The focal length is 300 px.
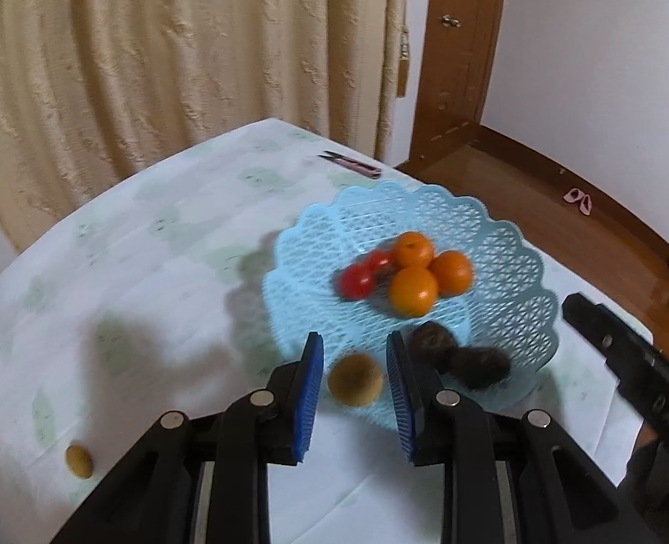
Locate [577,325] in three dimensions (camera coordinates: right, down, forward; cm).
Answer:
(12.7, 3.0, 12.0)

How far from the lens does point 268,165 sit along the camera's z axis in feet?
1.29

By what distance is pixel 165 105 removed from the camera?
1.686 feet

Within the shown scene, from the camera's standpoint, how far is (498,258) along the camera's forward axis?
23.7 cm

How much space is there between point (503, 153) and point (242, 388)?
2.46m

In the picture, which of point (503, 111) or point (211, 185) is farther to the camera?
point (503, 111)

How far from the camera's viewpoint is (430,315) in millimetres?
234

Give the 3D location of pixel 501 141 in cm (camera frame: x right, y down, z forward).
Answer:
(128.0, -100.9, 191.8)

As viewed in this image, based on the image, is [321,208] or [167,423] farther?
[321,208]

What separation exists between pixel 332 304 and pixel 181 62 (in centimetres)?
56.1

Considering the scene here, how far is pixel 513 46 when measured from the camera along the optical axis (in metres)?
1.39

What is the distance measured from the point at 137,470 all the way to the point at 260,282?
0.719ft

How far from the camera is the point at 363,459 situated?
169 millimetres

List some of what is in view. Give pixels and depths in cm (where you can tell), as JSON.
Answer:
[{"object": "small pink clipper", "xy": [353, 165], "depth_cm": 39.0}, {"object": "light blue lattice basket", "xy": [505, 264], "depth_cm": 23.1}, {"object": "small yellow-brown fruit", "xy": [78, 462]}, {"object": "brown kiwi", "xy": [355, 379], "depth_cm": 11.8}]

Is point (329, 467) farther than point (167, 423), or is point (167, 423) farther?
point (329, 467)

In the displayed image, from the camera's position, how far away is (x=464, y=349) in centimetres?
17.5

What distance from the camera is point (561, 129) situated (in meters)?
1.51

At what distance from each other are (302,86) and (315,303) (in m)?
0.72
